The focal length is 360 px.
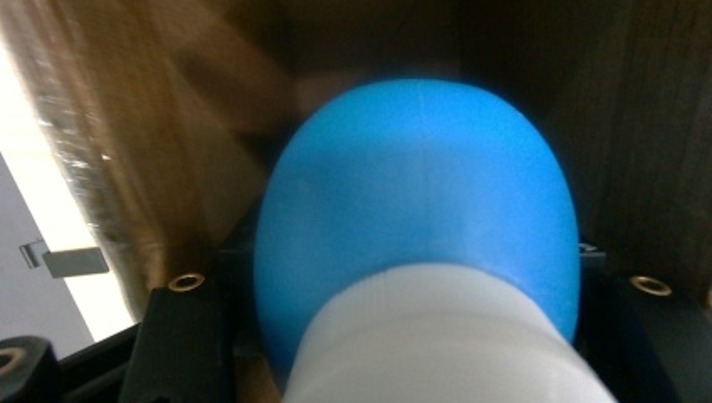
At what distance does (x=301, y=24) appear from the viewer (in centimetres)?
19.1

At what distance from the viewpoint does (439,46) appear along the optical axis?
0.195 meters

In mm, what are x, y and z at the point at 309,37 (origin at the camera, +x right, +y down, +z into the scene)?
(-24, -88, 194)

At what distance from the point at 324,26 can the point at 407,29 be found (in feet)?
0.144

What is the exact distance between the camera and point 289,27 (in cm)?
19.1

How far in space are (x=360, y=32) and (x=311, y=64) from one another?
1.22 inches

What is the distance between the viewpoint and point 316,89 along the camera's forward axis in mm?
204

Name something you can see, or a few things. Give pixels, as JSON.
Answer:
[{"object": "blue-and-white bulb", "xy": [418, 244]}]

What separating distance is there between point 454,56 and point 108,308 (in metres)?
0.304

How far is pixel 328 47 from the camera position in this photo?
196 mm

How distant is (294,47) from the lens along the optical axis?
0.196 m

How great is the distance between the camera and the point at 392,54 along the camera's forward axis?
197mm

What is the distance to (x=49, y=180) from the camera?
9.59 inches

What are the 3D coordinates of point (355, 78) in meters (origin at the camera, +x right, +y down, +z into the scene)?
(0.000, -0.068, 0.202)
